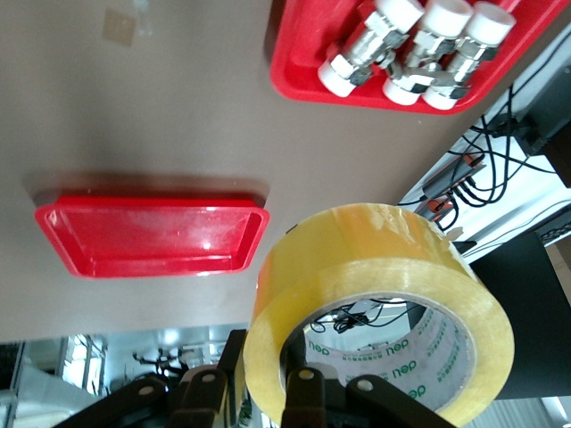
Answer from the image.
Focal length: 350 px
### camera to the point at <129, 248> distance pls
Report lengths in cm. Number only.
63.5

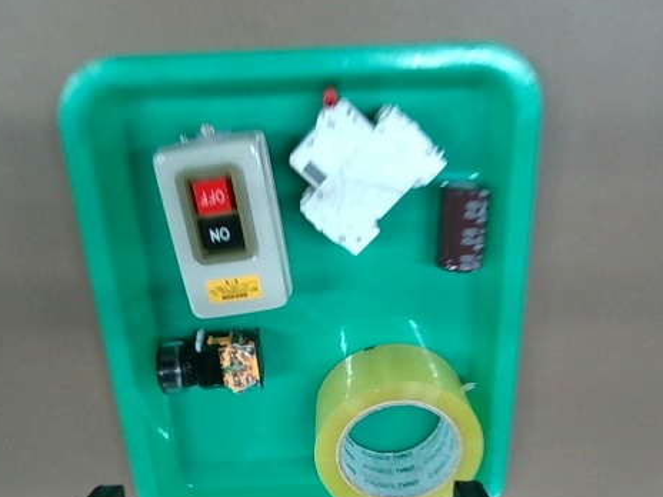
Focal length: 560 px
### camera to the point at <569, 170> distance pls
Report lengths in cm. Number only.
34.8

